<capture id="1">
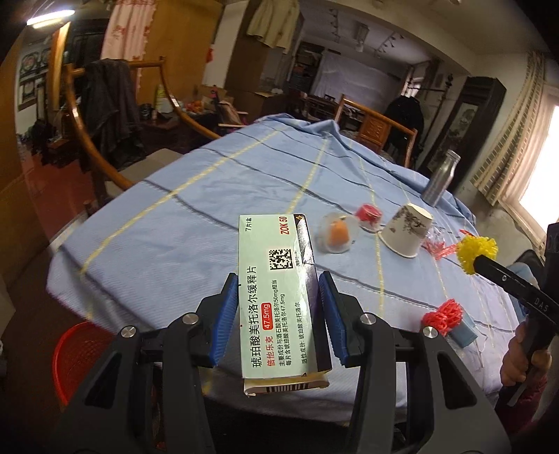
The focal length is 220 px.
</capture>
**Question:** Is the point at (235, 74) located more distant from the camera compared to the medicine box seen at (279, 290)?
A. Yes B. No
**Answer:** A.

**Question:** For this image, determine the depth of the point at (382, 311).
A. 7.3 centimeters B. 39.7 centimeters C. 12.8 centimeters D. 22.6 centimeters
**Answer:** D.

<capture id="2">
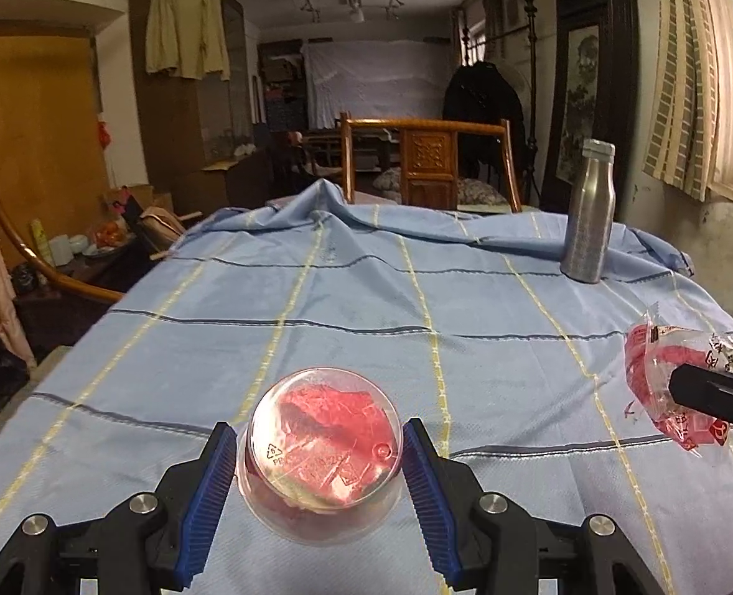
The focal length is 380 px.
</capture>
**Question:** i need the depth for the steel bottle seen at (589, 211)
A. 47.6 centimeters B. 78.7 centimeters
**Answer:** A.

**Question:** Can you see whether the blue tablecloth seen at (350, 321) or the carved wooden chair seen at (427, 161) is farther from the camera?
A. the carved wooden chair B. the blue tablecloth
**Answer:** A.

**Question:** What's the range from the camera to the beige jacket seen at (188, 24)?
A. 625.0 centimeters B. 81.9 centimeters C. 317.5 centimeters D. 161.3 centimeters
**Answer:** D.

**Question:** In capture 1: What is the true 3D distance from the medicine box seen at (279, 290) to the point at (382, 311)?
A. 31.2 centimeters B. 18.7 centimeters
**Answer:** B.

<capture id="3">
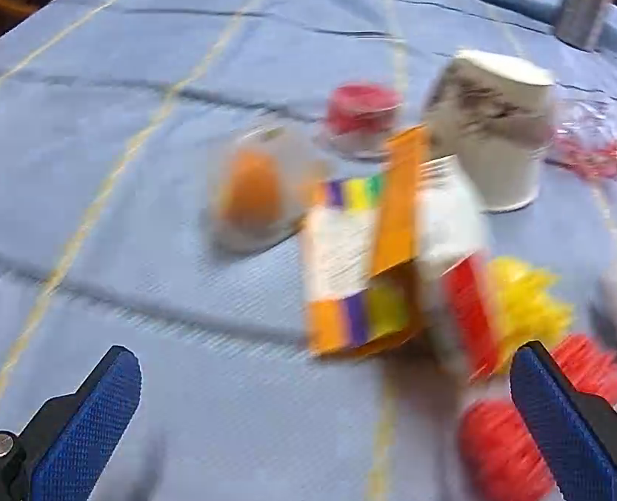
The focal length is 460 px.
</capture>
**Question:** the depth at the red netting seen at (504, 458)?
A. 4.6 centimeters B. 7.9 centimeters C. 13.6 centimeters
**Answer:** C.

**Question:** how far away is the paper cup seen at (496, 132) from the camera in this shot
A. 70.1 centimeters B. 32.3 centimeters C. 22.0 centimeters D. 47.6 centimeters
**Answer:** C.

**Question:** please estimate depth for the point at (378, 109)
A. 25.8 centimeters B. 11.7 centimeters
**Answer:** A.

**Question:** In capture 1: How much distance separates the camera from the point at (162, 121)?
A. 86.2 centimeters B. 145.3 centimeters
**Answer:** B.

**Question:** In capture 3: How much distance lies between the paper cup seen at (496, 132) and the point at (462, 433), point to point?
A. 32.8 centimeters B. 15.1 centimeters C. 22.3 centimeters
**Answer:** B.

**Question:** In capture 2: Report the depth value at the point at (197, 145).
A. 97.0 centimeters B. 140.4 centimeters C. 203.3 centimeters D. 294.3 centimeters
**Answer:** C.

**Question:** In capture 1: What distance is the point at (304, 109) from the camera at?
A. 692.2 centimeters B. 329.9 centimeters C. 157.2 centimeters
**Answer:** B.

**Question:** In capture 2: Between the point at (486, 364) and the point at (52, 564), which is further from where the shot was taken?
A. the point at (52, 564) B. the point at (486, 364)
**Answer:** B.

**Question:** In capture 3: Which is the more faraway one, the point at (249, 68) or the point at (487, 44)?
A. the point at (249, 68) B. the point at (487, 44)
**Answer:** B.

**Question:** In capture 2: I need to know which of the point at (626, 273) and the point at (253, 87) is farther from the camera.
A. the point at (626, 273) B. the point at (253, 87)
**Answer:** B.

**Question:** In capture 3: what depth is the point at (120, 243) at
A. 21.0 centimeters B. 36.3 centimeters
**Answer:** A.

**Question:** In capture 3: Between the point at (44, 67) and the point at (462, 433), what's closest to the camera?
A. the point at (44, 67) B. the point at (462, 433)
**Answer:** B.

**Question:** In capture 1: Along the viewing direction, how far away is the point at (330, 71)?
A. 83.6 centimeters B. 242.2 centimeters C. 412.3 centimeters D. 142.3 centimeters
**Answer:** C.

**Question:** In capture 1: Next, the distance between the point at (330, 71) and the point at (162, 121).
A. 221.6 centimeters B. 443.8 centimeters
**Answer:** B.

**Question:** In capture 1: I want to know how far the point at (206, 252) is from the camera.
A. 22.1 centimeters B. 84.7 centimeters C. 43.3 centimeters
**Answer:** A.

